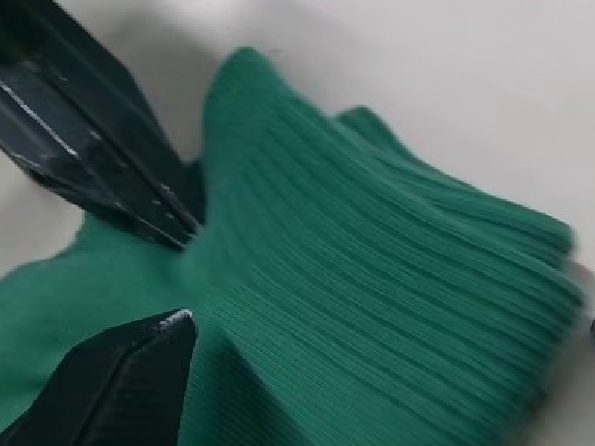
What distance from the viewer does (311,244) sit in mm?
106

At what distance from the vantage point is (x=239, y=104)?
13.5 centimetres

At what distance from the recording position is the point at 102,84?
13.3 centimetres

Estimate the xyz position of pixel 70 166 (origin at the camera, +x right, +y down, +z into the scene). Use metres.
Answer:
(-0.046, -0.011, 0.126)

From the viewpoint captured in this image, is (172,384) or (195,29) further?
(195,29)

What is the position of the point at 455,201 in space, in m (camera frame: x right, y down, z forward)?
(0.027, -0.004, 0.100)

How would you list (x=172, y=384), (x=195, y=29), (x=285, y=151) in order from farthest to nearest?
(x=195, y=29), (x=285, y=151), (x=172, y=384)

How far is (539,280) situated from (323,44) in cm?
10.7

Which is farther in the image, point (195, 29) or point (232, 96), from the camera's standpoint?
point (195, 29)

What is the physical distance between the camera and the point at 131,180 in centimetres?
12.7

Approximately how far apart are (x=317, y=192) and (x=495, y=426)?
0.051m

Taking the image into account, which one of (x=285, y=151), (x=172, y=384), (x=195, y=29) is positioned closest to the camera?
(x=172, y=384)

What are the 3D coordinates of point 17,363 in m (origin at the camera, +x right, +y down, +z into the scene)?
(-0.058, 0.029, 0.127)

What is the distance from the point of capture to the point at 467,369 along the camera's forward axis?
8.7 cm

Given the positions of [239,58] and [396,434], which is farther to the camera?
[239,58]

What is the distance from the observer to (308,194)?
0.112 m

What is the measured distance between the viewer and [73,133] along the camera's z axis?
0.420 feet

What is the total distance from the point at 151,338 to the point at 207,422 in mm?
28

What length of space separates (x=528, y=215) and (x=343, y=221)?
0.031m

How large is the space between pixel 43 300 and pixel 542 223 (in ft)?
0.344

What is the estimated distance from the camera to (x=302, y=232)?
0.109m

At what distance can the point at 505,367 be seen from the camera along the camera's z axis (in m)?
0.085

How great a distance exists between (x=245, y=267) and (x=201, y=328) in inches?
0.55
